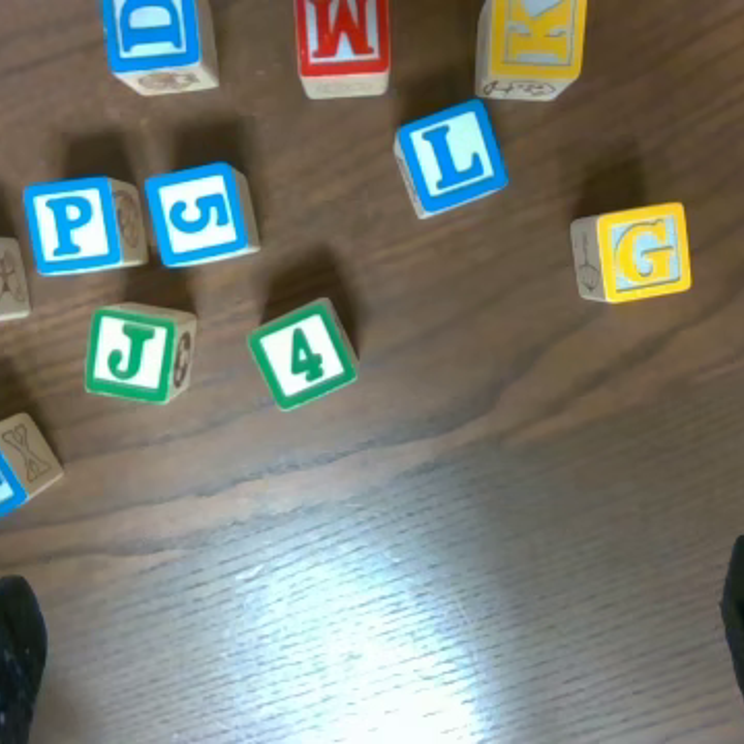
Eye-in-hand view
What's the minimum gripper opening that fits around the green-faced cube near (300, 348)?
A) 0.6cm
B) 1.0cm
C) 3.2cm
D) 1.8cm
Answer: C)
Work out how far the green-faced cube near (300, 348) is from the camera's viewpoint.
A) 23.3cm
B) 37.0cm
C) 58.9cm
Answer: A)
